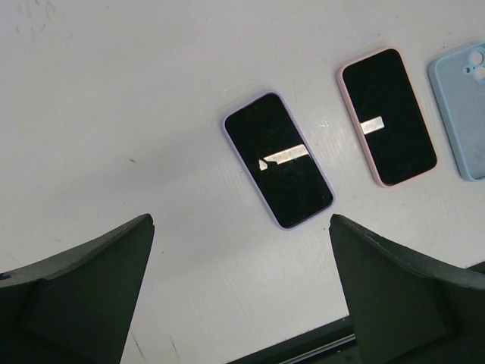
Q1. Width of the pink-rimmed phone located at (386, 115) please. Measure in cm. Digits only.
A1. 7.5

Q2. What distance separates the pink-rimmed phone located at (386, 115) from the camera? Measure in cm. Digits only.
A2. 33.3

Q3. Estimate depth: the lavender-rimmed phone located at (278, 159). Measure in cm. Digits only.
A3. 33.5

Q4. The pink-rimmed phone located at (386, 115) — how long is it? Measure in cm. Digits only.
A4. 14.5

